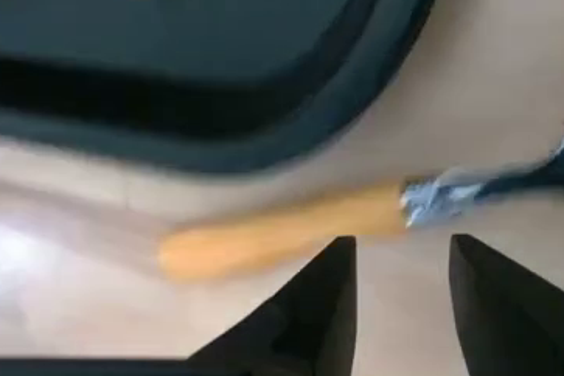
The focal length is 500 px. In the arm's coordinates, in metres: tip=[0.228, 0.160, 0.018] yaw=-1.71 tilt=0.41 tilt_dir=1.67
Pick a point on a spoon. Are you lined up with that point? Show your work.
Spoon: pixel (535, 174)
Going straight down, the gripper lands at: (427, 210)
Gap right in the picture ~ 0.023 m
Gap up in the picture ~ 0.014 m
Picture right, in the arm's axes = (cos(yaw), sin(yaw)) = (cos(-1.71), sin(-1.71)) = (-0.139, -0.990)
Picture up, in the arm's axes = (-sin(yaw), cos(yaw)) = (0.990, -0.139)
Move = gap right * picture right + gap up * picture up = 0.023 * (-0.139, -0.990) + 0.014 * (0.990, -0.139) = (0.011, -0.025) m
Target = tip + move = (0.228, 0.160) + (0.011, -0.025) = (0.239, 0.135) m
Length of the move = sqrt(0.011**2 + (-0.025)**2) = 0.027 m
Lined up (within 0.02 m)? 0.027 >= 0.02, so no
